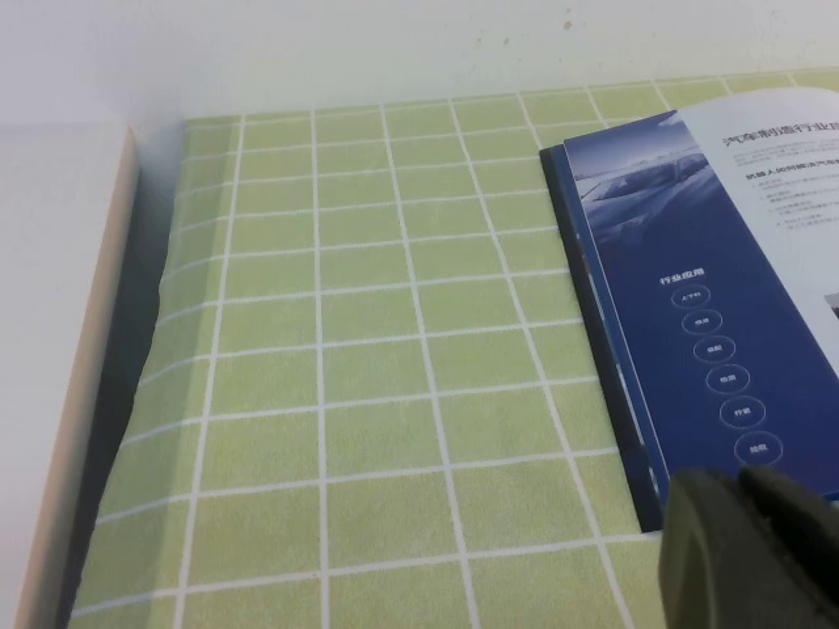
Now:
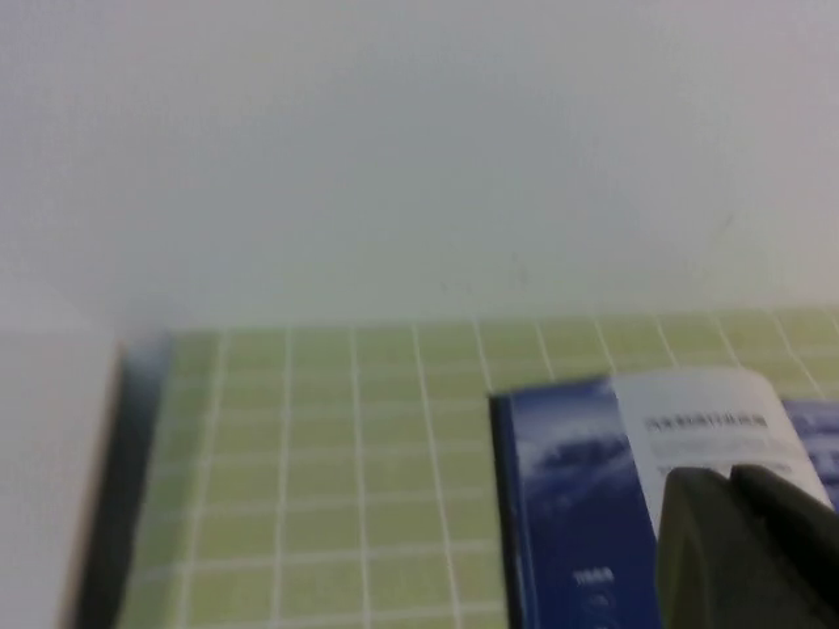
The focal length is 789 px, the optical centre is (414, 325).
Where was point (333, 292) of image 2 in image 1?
[357, 59]
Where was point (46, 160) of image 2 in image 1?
out of view
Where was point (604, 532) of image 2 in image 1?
[687, 242]
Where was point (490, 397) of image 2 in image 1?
[541, 151]
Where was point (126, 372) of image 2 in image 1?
[139, 172]
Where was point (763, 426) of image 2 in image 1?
out of view
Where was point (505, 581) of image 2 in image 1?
[576, 295]
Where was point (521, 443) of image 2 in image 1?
[580, 180]
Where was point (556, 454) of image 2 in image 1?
[622, 182]
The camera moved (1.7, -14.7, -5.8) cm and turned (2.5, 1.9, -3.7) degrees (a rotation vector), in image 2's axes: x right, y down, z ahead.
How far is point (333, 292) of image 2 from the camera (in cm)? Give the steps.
Same point in image 1: (357, 59)
Lens distortion: small
Without the rotation = (357, 59) rotated by (-2.5, -1.9, 3.7) degrees = (348, 92)
Disparity in y = 92 - 292 = -200 px
Pixels from centre = 92 - 325 = -233 px
Depth = (focal length × move down - pixels from centre × move ahead) / disparity = (789 × (-14.7) - (-233) × (-5.8)) / (-200) = (-11598.3 - 1351.4) / (-200) = -12949.7 / (-200) = 64.7 cm
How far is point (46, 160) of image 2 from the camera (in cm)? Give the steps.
Same point in image 1: out of view, so can't triangulate
Depth ≈ 55.0 cm
